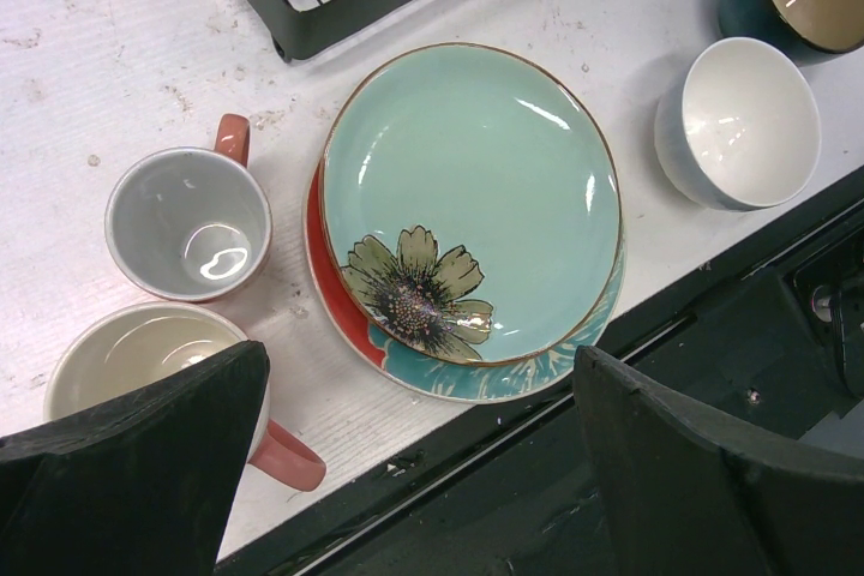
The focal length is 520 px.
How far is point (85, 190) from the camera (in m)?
0.296
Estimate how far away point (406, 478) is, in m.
0.336
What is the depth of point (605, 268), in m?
0.344
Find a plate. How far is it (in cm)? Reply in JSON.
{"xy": [472, 198], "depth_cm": 33.7}
